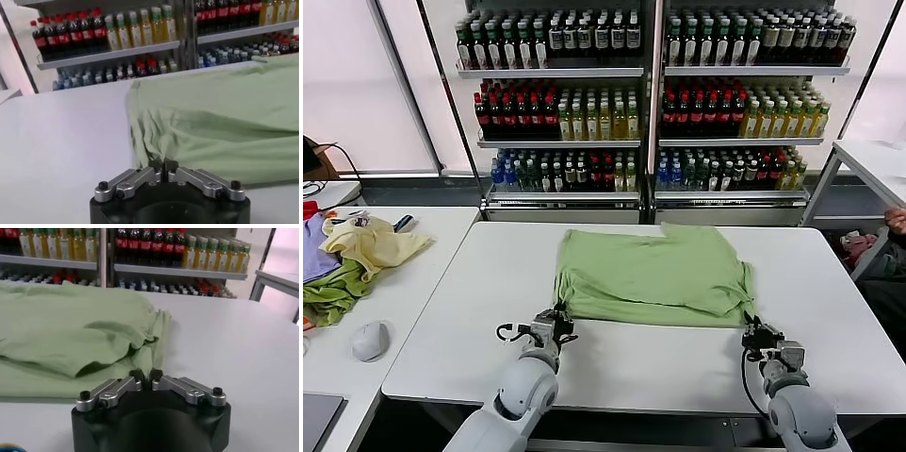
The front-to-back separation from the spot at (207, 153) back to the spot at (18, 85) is 1772 mm.
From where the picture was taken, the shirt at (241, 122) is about 283 mm away.
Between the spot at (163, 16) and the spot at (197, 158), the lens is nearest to the spot at (197, 158).
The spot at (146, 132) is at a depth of 290 mm.
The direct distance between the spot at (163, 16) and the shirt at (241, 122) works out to 1123 mm.
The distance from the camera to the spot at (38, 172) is 251 mm.
